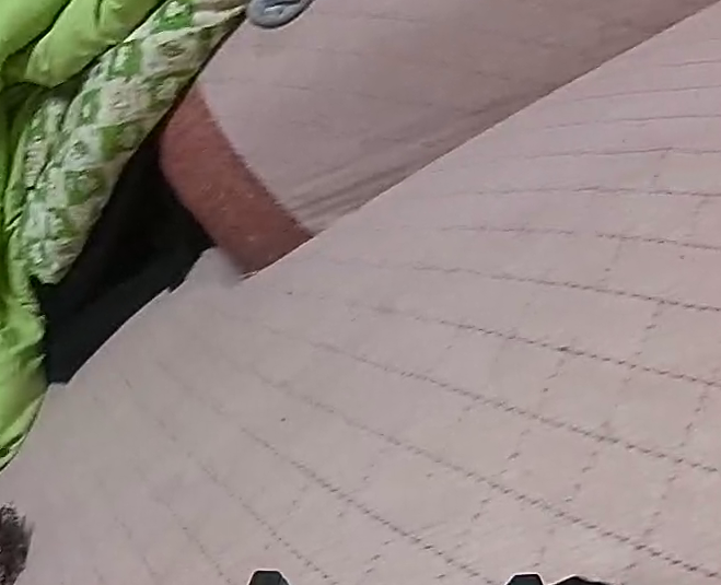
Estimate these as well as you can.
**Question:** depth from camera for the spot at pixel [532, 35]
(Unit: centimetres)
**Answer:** 49.5 cm.

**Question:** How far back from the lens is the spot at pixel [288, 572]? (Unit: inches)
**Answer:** 11.3 in.

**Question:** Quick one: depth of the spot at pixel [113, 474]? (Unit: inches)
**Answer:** 19.1 in.

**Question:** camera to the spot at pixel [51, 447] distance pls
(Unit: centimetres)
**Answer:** 60.8 cm.

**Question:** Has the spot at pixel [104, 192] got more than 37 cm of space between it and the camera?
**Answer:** Yes.

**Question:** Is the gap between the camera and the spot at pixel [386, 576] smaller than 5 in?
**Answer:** No.

